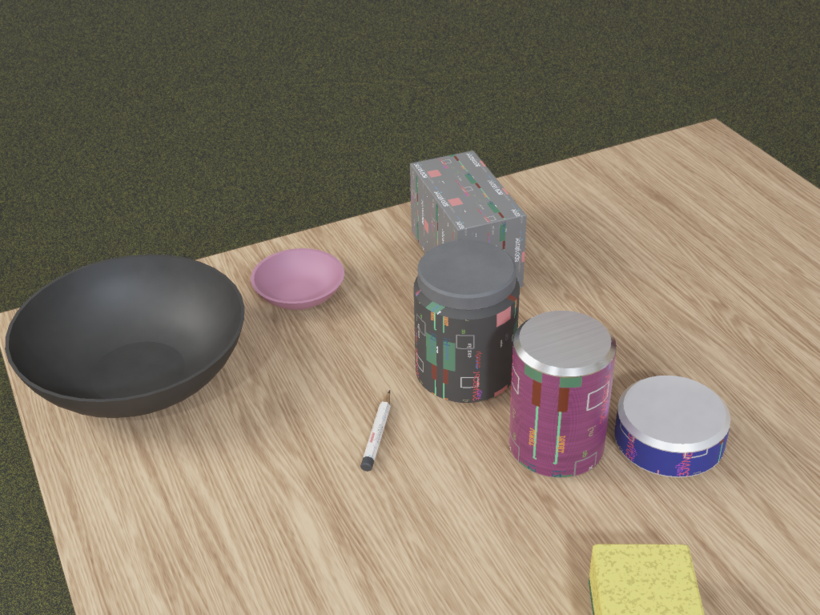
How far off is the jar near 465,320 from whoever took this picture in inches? 33.6 inches.
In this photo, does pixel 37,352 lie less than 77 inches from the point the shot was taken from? Yes.
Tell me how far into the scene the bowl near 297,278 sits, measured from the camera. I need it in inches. 41.3 inches.
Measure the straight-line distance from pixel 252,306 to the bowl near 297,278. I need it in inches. 2.1 inches.
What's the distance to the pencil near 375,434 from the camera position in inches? 34.4 inches.
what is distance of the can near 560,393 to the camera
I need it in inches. 31.0 inches.
